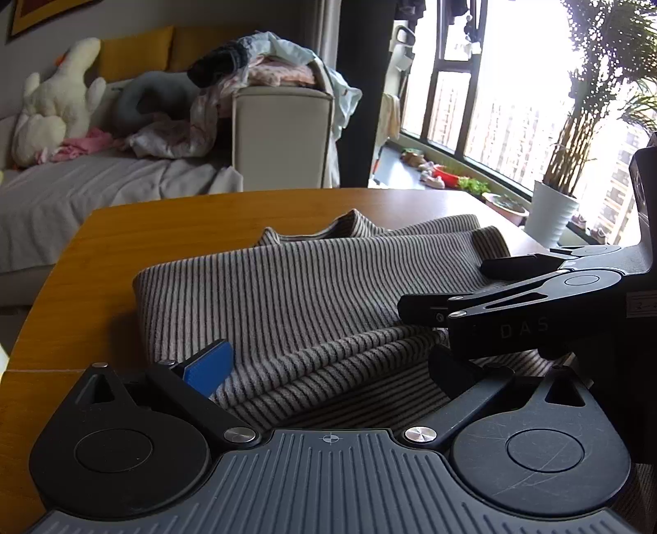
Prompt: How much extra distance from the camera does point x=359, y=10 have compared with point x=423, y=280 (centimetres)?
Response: Something like 69.8 centimeters.

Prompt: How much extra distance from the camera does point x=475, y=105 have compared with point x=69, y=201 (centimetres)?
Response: Something like 178.3 centimeters.

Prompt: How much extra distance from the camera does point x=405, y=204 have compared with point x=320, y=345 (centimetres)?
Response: Something like 25.9 centimeters.

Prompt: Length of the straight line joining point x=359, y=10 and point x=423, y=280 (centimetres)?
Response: 126.2 centimeters or so.

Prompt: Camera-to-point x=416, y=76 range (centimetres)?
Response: Roughly 313.8 centimeters.

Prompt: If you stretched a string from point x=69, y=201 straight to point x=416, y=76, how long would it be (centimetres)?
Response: Around 382.4 centimeters.

